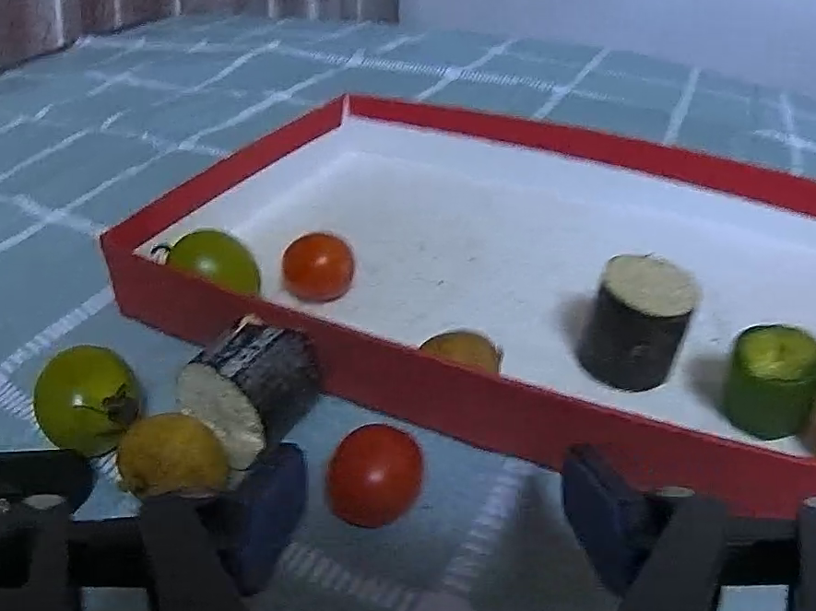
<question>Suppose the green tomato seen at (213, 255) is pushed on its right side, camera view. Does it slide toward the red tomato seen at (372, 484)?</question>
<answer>No</answer>
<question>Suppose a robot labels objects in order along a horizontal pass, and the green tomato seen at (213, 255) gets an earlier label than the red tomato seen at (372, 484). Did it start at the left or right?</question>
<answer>Left</answer>
